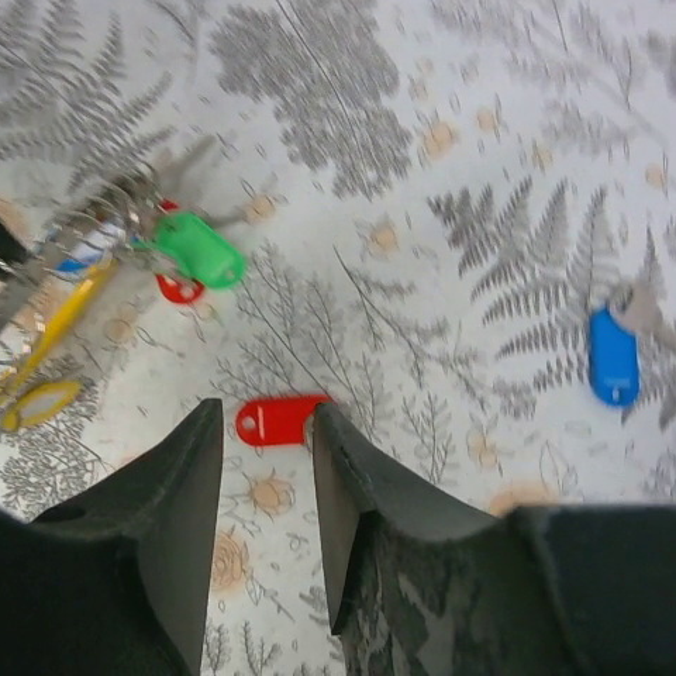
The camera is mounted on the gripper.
1. In this gripper-camera shot, is the red-tagged key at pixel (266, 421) positioned more than 0.06 m from the fingertips, measured point to point? Answer yes or no.
yes
2. What 3D move in camera directions (left/right, up/down, forward/back) takes the green tag at pixel (206, 259) to the position of the red-tagged key at pixel (266, 421)?
0.027 m to the right, then 0.073 m down, then 0.004 m forward
